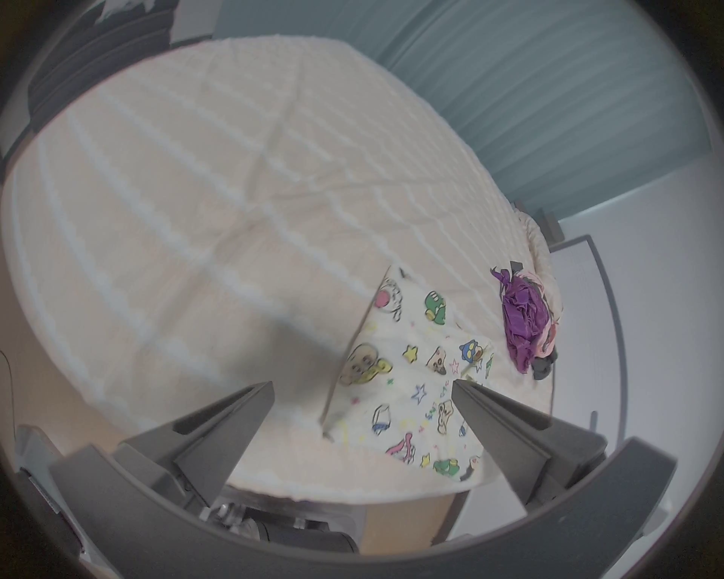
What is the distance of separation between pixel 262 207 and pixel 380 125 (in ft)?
1.29

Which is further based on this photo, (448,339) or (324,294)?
(448,339)

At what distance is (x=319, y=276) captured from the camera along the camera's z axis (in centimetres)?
20.5

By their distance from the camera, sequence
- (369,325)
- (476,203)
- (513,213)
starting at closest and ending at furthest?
(369,325) < (476,203) < (513,213)

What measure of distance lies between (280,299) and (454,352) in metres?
0.24

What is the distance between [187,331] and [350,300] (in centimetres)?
16.1

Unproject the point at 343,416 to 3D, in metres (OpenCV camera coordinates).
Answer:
(-0.017, 0.114, 0.157)

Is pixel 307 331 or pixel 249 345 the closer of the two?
pixel 249 345

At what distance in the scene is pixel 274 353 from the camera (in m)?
0.16

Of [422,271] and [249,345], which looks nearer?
[249,345]

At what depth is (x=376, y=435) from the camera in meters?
0.16

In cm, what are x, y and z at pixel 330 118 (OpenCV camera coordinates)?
(-5.8, -32.0, 29.1)

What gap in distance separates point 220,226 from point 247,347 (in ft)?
0.39

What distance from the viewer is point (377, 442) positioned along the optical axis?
0.17 meters

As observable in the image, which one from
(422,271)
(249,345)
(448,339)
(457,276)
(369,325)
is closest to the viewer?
(249,345)

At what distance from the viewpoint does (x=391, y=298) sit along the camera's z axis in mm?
219

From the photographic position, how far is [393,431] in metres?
0.17

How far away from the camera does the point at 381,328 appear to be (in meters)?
0.20

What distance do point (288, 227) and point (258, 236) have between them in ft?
0.11

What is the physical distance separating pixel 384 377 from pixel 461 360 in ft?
0.52

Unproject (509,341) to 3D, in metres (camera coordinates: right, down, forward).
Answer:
(0.388, 0.136, 0.429)

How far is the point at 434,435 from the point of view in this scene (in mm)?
216

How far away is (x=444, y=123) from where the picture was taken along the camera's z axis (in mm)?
758
